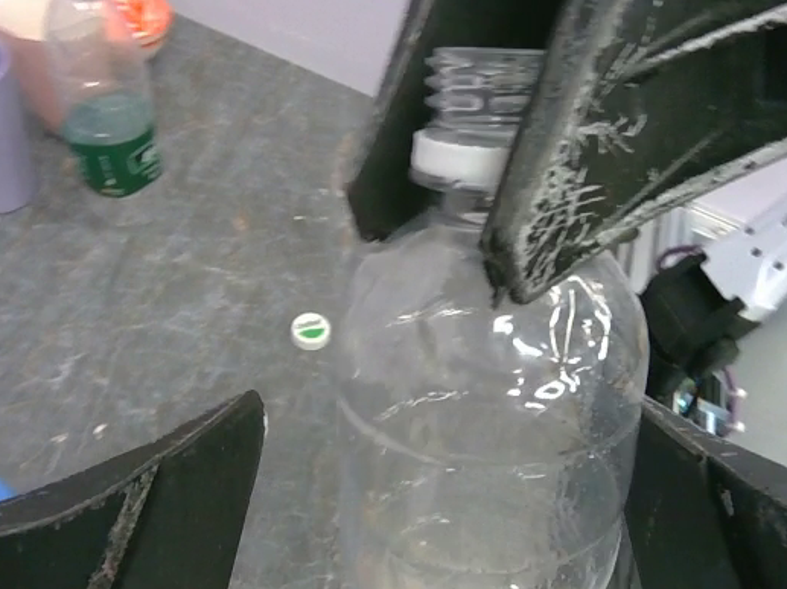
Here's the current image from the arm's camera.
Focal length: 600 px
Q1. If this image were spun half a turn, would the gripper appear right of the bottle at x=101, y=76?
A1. no

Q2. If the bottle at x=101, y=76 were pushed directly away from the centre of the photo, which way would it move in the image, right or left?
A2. left

